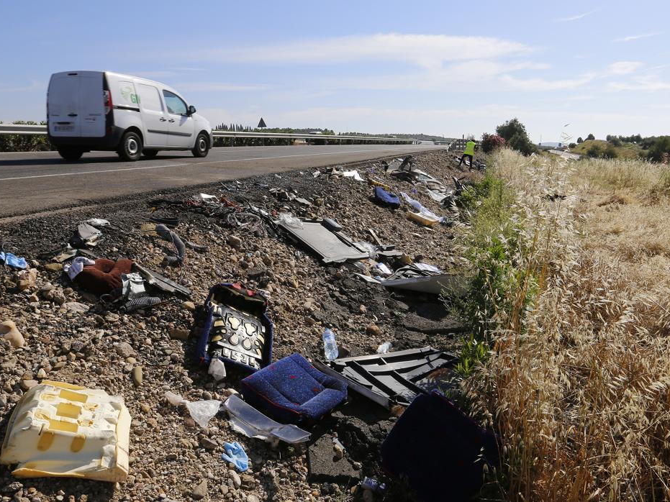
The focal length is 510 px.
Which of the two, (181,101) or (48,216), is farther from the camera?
(181,101)

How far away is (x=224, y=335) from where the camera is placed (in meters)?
4.21

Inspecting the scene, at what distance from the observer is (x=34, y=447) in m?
2.60

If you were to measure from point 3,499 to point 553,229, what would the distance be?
144 inches

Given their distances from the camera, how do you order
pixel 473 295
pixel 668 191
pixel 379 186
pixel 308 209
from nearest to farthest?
pixel 473 295, pixel 308 209, pixel 379 186, pixel 668 191

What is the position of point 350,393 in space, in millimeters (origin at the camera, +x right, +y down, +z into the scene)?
(130, 1183, 4247)

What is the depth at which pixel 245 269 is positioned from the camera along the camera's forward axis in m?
5.61

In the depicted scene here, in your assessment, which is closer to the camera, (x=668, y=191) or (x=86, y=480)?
(x=86, y=480)

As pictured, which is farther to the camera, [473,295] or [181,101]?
[181,101]

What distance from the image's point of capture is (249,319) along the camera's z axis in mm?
4572

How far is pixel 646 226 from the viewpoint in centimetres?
997

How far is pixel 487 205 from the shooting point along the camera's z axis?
10.6 meters

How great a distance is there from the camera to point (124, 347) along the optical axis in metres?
3.70

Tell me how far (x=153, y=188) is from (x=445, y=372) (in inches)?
203

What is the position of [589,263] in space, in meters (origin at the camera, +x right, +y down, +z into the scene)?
(3.38, 0.17, 6.58)

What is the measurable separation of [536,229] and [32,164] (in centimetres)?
1040

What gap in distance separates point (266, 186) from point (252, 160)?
19.8 feet

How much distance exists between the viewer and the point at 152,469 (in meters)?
2.92

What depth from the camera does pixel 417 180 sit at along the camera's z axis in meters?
15.1

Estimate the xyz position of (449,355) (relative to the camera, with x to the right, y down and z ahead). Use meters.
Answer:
(1.10, 1.01, 4.84)

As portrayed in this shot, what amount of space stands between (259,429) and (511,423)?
168 centimetres

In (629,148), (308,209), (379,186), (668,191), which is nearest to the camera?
(308,209)

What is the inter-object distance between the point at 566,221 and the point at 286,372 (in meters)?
2.49
